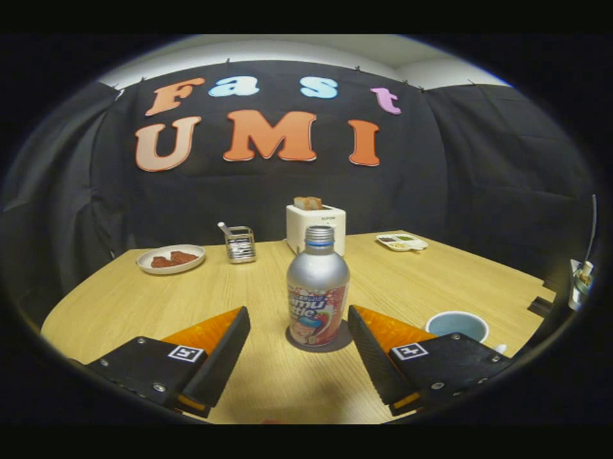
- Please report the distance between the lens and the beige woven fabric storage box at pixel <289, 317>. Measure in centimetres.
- I can't answer that: there isn't a beige woven fabric storage box in the photo.
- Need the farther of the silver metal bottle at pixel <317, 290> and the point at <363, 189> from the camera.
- the point at <363, 189>
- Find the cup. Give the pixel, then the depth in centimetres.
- <458, 324>, 14.8 cm
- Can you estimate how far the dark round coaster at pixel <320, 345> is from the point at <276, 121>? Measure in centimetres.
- 77.6 cm
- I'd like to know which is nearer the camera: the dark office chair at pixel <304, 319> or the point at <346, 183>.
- I don't see the dark office chair anywhere in the frame.
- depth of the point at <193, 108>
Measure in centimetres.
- 58.7 cm
